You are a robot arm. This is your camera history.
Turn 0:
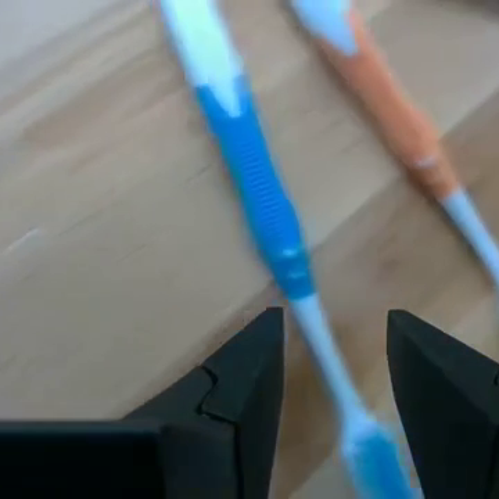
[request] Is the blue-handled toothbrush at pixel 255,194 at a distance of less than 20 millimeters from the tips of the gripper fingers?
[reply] No.
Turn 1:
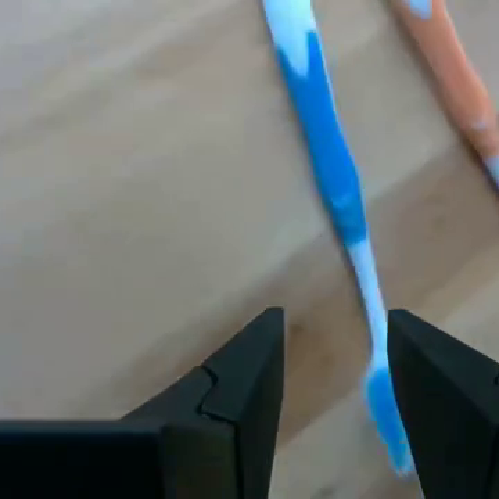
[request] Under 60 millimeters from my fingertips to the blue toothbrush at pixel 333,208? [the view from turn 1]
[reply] Yes.
